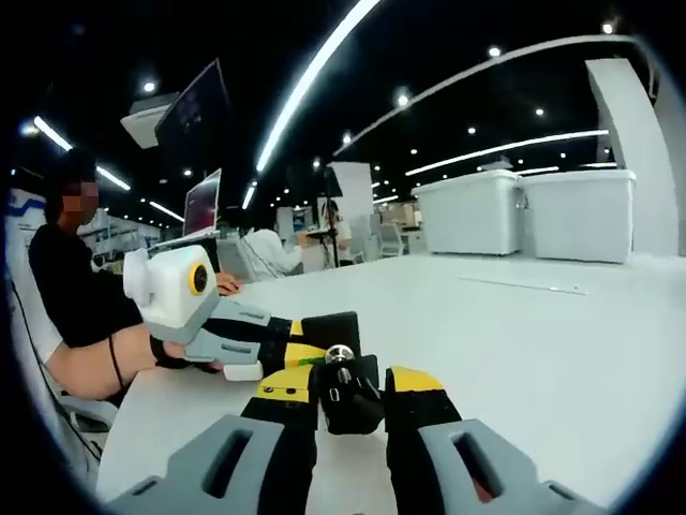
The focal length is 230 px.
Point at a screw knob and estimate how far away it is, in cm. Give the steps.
Position in the image: (340, 353)
Opposite edges: (325, 355), (352, 351)
Apparent size = √((352 − 325)² + (355 − 351)²) = 27 px
Actual size ≈ 2.0 cm
Distance from the camera = focal length × actual size ÷ apparent size = 230 × 2.0 ÷ 27 = 17.0 cm
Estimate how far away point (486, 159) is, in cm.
418.5
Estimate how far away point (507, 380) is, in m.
0.13
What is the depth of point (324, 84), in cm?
239.3
